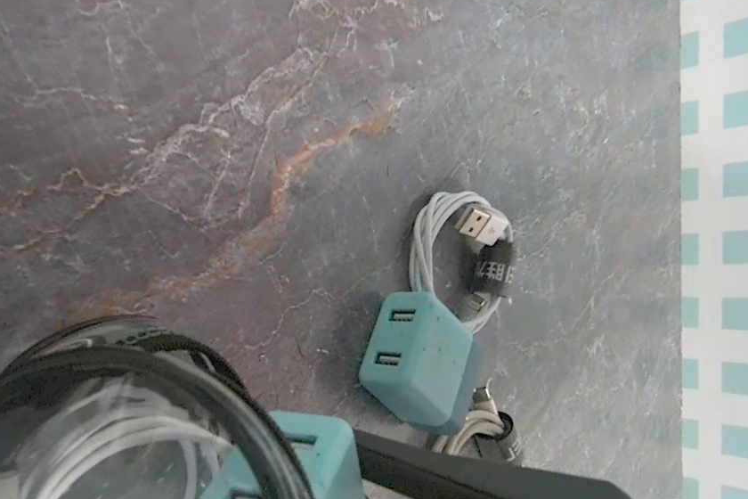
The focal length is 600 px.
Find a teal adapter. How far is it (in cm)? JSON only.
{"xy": [419, 356], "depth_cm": 22.6}
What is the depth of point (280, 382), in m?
0.211
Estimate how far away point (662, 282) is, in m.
0.528
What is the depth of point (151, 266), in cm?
17.5
